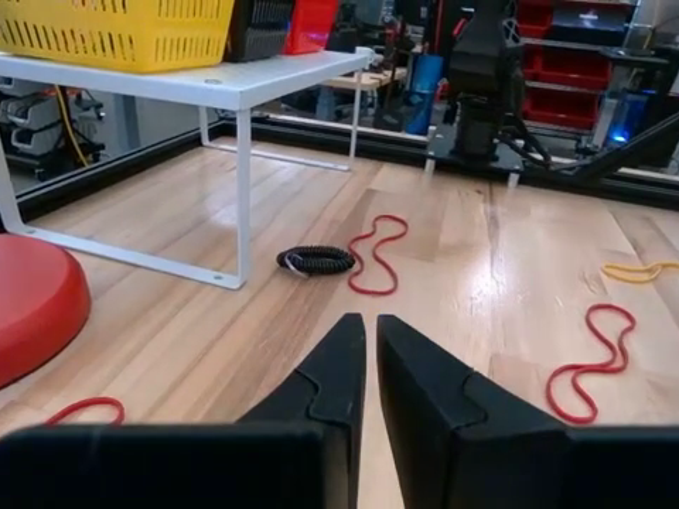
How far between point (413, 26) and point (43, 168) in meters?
2.77

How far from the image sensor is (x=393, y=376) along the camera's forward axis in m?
0.09

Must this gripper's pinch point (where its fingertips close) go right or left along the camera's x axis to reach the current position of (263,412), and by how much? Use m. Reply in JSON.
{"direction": "left", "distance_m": 0.018}

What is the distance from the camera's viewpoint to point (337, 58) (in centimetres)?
46.1

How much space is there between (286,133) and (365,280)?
1.252ft

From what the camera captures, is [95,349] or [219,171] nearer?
[95,349]

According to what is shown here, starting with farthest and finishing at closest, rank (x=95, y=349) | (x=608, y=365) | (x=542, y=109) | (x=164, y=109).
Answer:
(x=542, y=109) > (x=164, y=109) > (x=608, y=365) > (x=95, y=349)

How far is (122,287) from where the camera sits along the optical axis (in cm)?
31.4

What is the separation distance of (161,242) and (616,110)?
3.82 meters

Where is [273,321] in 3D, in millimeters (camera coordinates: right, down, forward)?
(-43, 43, 296)

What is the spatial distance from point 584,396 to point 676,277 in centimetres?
22.3

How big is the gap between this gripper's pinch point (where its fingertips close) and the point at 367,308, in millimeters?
210

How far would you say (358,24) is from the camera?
6.998 ft

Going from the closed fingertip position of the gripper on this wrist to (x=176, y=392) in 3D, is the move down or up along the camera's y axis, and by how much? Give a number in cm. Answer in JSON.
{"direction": "down", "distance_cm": 5.2}

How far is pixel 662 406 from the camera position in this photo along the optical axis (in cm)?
25.9

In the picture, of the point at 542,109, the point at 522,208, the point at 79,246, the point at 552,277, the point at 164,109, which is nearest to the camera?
the point at 79,246

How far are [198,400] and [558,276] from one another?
30.3 cm

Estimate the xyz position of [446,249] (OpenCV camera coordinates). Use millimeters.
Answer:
(95, -4, 412)

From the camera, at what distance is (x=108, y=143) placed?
2.94 meters

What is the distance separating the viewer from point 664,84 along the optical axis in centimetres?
307.0

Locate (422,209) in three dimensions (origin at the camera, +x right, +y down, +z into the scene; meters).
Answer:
(0.088, -0.047, 0.491)

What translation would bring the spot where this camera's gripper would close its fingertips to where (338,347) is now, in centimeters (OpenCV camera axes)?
(-0.8, -0.3, -2.3)

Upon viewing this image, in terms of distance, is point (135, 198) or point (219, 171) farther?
point (219, 171)

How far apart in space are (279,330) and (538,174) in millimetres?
449

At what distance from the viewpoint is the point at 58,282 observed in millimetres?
266

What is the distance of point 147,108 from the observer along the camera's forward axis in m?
2.79

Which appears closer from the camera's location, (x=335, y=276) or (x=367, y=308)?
(x=367, y=308)
